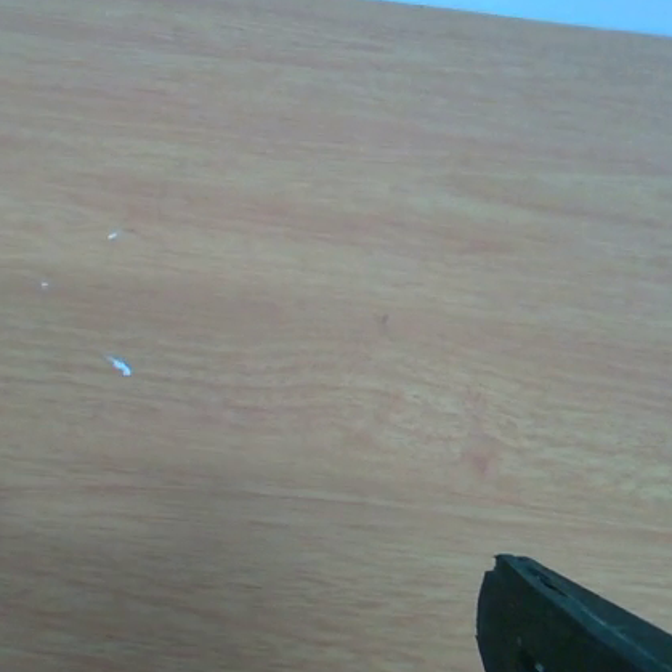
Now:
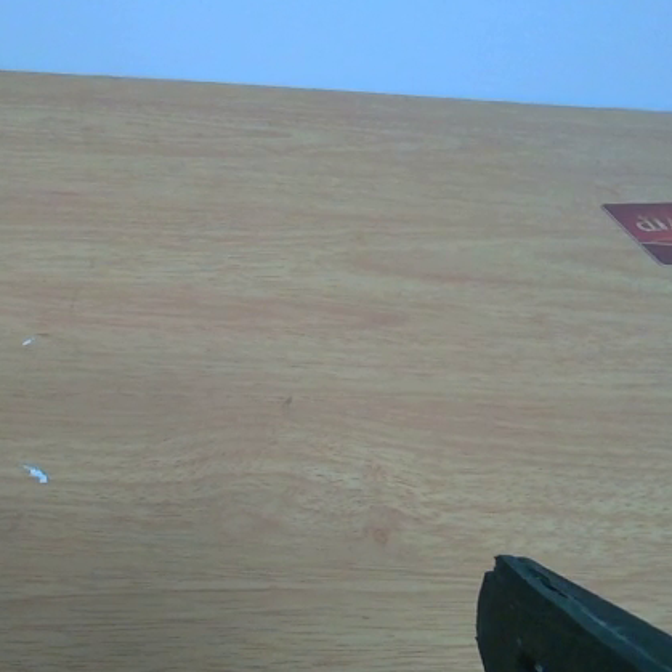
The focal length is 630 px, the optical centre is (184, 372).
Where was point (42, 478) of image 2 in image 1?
[125, 371]
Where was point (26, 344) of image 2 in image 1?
[111, 237]
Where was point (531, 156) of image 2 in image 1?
[660, 91]
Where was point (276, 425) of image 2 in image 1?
[371, 342]
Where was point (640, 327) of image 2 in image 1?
out of view
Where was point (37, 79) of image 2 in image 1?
out of view
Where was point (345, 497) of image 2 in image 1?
[442, 421]
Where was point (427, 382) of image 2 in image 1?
[533, 314]
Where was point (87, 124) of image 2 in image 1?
[177, 24]
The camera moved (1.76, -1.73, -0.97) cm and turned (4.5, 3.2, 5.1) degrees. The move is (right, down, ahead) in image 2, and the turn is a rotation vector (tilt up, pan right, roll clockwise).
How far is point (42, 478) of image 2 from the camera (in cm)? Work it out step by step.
In image 1: (125, 371)
Lens distortion: small
With the camera's turn undone = (125, 371) rotated by (-4.5, -3.2, -5.1) degrees = (91, 428)
Parallax in y = 428 − 478 = -50 px
Pixels from centre = 428 − 372 = 56 px
Depth = (focal length × move down − pixels from centre × move ahead) ÷ parallax = (630 × (-1.73) − 56 × (-0.97)) ÷ (-50) = (-1089.9 − (-54.32)) ÷ (-50) = -1035.58 ÷ (-50) = 20.7 cm
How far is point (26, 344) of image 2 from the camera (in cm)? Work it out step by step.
In image 1: (111, 237)
Lens distortion: small
With the camera's turn undone = (111, 237) rotated by (-4.5, -3.2, -5.1) degrees = (67, 296)
Parallax in y = 296 − 344 = -48 px
Pixels from centre = 296 − 372 = -76 px
Depth = (focal length × move down − pixels from centre × move ahead) ÷ parallax = (630 × (-1.73) − (-76) × (-0.97)) ÷ (-48) = (-1089.9 − 73.72) ÷ (-48) = -1163.62 ÷ (-48) = 24.2 cm
